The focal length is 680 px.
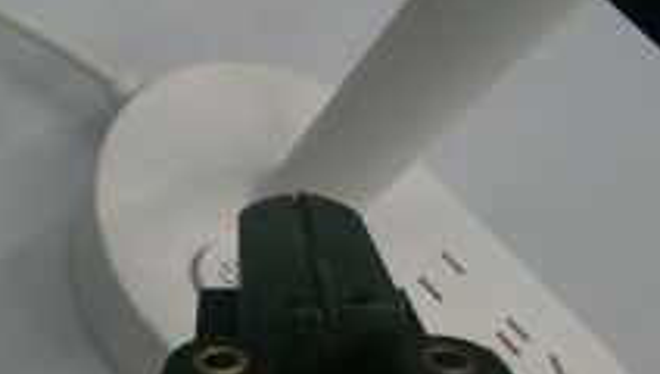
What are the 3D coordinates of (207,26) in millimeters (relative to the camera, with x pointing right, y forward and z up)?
(-44, 237, 57)

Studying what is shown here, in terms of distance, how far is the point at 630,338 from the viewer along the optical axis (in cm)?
25.3

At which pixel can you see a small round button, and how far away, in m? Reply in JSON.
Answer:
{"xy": [213, 266], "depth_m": 0.149}

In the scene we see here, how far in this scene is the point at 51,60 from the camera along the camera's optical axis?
195mm

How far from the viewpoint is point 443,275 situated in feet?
0.599

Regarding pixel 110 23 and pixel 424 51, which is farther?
pixel 110 23

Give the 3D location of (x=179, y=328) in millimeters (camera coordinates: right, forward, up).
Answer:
(-32, 138, -30)

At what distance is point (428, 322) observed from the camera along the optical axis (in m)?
0.171

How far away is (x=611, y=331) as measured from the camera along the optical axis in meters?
0.250

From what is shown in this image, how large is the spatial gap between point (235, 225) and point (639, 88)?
269 millimetres

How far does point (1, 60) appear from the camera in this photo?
18.6 cm

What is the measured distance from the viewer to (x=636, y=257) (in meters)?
0.280

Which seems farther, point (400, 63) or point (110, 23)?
point (110, 23)

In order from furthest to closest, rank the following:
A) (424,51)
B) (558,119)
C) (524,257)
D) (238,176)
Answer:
1. (558,119)
2. (524,257)
3. (238,176)
4. (424,51)

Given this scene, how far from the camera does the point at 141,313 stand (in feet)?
0.448

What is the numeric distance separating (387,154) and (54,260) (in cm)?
8.8

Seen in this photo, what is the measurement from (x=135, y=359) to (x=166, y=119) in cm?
5.9

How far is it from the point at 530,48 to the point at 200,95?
0.292ft
